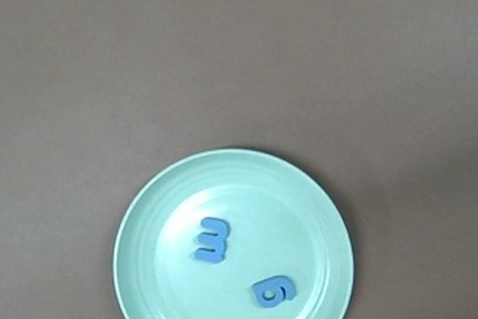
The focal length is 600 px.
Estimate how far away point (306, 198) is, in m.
0.499
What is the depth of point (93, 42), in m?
0.516
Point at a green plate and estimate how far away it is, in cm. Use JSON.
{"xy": [235, 255], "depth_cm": 51.5}
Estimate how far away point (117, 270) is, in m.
0.501
